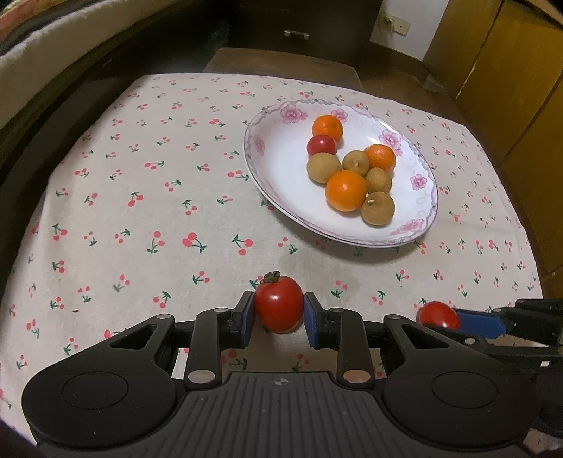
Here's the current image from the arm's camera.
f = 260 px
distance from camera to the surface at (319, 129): 24.6 cm
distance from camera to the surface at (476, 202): 27.1 cm
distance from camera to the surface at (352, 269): 20.0 cm
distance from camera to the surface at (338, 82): 39.1 cm
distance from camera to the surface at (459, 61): 76.9 cm
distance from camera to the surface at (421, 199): 22.2 cm
